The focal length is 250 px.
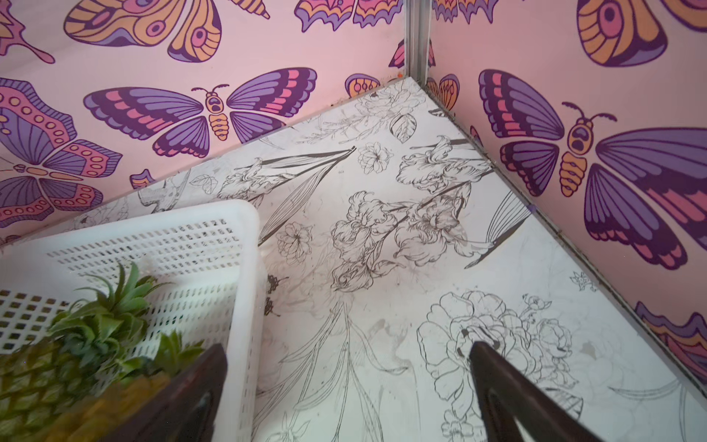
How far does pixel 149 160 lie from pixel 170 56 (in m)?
0.204

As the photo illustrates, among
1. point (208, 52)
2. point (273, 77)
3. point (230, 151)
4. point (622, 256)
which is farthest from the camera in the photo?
point (230, 151)

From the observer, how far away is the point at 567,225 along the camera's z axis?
0.317m

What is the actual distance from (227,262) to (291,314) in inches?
4.27

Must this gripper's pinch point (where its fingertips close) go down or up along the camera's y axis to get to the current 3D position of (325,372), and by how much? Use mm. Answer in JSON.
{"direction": "down", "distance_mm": 105}

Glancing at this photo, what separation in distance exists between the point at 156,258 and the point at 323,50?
411 millimetres

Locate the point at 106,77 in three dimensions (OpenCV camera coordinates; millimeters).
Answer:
(-375, -202, 387)

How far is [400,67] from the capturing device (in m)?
0.520

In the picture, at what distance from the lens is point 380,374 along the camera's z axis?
25.5cm

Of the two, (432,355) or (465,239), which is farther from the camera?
(465,239)

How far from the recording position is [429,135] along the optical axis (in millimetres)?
408

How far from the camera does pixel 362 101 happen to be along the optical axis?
0.490 metres

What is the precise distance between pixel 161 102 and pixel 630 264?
685 millimetres

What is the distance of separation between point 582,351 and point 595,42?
261mm

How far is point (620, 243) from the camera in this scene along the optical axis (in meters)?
0.262

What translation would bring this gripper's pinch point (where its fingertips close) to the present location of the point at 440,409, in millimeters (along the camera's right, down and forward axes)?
(86, 118, 137)

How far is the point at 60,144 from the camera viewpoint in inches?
16.95

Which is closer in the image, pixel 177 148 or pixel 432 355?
pixel 432 355

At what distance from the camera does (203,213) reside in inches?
10.90

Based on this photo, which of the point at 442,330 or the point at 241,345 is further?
the point at 442,330

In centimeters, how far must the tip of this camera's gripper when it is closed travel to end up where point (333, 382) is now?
19.9

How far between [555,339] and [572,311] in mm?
33

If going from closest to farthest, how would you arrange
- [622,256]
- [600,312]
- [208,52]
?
[600,312]
[622,256]
[208,52]

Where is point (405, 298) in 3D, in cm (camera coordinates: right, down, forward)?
(6.7, 8.8, 28.8)

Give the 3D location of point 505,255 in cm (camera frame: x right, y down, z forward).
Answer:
(18.3, 4.2, 28.9)

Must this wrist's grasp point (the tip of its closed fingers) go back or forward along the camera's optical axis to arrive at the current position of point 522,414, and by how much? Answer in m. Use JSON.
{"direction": "back", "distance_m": 0.026}

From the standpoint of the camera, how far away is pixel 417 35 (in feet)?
1.528
